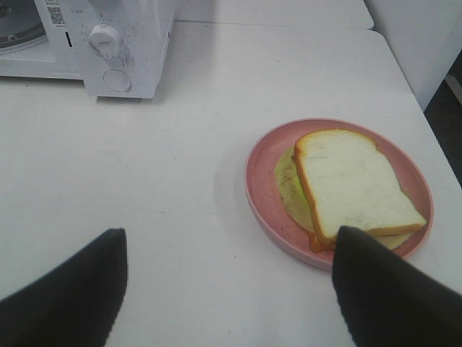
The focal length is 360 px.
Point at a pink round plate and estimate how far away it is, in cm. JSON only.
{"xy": [261, 189], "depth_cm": 42.5}
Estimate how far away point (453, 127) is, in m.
1.678
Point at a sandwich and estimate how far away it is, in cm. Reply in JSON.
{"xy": [350, 184], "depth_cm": 38.1}
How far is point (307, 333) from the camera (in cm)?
33.3
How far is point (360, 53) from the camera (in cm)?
63.8
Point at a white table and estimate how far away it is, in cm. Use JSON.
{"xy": [181, 181], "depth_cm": 43.8}
